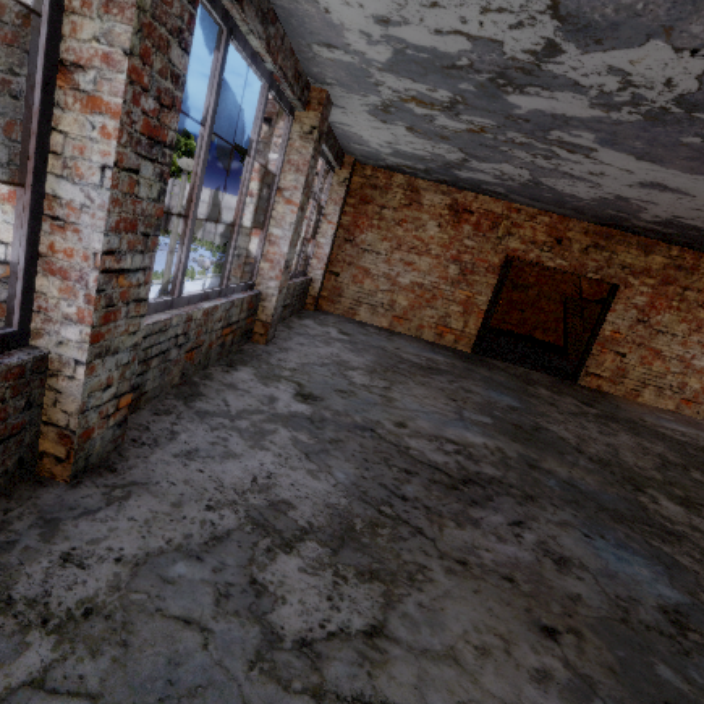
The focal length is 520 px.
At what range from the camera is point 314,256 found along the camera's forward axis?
11.3m

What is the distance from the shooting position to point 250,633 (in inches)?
79.7

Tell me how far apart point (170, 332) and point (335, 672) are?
2886mm

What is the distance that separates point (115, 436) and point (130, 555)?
102cm

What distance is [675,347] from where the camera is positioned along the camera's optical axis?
11.7m

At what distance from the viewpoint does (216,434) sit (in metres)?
3.80

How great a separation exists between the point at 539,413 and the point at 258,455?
5.36m

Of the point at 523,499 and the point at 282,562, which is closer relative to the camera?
the point at 282,562

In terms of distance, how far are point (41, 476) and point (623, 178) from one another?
23.9 feet

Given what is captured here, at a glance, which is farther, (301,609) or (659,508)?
(659,508)

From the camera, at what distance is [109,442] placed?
2.99 metres

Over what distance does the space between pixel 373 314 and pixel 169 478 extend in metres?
9.25

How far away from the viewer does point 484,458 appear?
5.09 meters

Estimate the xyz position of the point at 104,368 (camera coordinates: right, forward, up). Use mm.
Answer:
(-1350, 2699, -92)

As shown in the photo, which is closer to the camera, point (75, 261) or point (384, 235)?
point (75, 261)

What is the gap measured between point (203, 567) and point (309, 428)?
224 centimetres

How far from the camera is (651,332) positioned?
11.6 meters

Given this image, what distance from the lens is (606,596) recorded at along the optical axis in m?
3.23

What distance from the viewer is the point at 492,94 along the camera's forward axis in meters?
5.20

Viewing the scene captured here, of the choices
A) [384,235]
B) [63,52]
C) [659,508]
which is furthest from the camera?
[384,235]

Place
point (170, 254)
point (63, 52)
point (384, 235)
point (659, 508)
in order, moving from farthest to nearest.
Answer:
point (384, 235)
point (170, 254)
point (659, 508)
point (63, 52)

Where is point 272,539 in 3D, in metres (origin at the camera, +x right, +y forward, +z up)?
(-0.44, 2.72, -1.03)

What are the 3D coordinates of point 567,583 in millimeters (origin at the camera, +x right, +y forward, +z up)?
(1318, 3235, -1443)
